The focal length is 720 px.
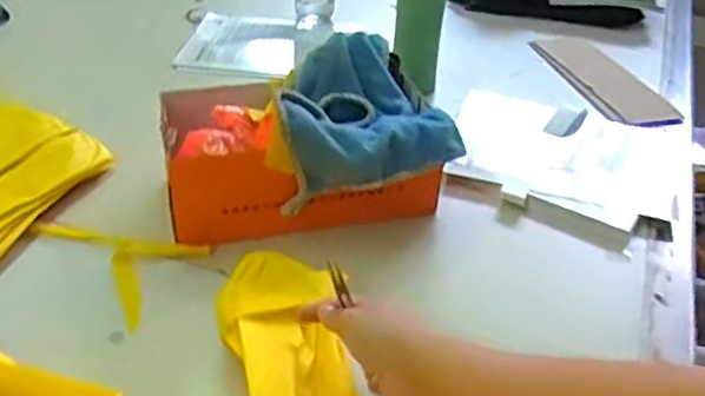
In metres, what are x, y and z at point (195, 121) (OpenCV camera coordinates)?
(-0.172, -0.083, 0.788)

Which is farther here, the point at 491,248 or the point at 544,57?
the point at 544,57

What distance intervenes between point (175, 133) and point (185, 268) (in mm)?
144

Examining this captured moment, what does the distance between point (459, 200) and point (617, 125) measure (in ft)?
1.147

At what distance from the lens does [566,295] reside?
0.809m

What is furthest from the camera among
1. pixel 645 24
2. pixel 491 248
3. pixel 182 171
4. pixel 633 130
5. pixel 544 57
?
pixel 645 24

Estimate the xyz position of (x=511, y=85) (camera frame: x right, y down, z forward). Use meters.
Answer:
(0.262, -0.186, 1.194)

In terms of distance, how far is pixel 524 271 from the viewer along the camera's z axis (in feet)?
2.720

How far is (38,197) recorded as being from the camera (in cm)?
81.6

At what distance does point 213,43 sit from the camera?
130.7 centimetres

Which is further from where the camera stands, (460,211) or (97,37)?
(97,37)

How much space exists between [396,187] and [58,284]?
37.0 centimetres

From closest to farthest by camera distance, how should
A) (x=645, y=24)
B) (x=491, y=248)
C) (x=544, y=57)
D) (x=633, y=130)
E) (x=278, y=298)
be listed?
1. (x=278, y=298)
2. (x=491, y=248)
3. (x=633, y=130)
4. (x=544, y=57)
5. (x=645, y=24)

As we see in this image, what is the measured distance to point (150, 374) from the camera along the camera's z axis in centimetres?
66.6

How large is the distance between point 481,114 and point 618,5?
500 millimetres

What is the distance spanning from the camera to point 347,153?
0.747 m

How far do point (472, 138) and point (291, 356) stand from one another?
714 mm

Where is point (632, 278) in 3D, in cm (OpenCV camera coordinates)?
(30.9, 8.9, 79.7)

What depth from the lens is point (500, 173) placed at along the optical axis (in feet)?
3.984

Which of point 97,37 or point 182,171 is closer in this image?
point 182,171

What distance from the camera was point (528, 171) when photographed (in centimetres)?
119.6

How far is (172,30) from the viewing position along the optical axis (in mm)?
1391

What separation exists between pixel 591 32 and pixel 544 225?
70.6 cm
